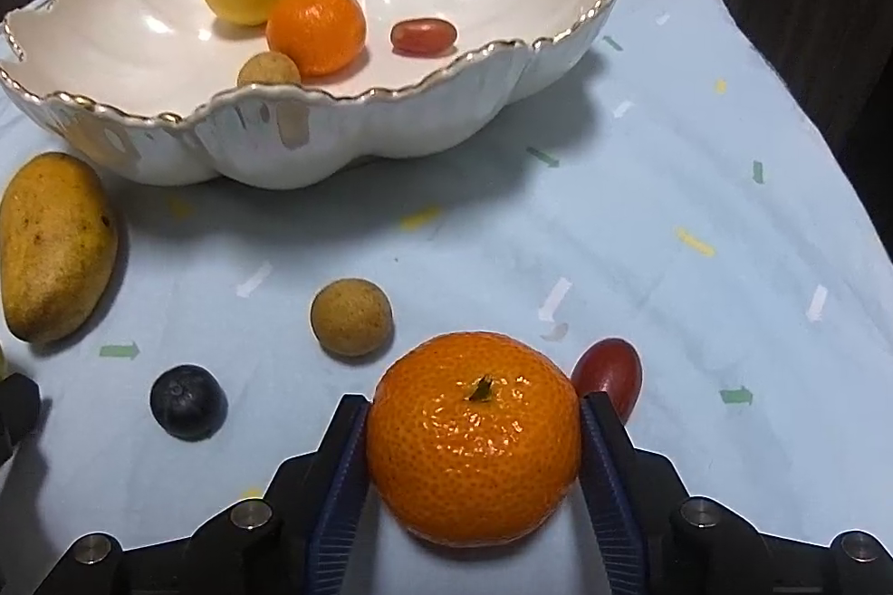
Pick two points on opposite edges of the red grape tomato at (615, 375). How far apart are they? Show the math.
Actual span ≈ 1.8 cm
Edge pixels: (580, 356), (641, 389)
Span in the image = √((641 − 580)² + (389 − 356)²) = 69 px
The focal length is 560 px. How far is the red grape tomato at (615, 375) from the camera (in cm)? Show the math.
Distance from the camera = focal length × actual span / span in the image = 560 × 1.8 / 69 = 14.6 cm
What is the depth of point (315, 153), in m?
0.150
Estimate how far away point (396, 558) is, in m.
0.119
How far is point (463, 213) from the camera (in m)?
0.192
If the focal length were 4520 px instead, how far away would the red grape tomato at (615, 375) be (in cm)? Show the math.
Distance from the camera = focal length × actual span / span in the image = 4520 × 1.8 / 69 = 117.9 cm
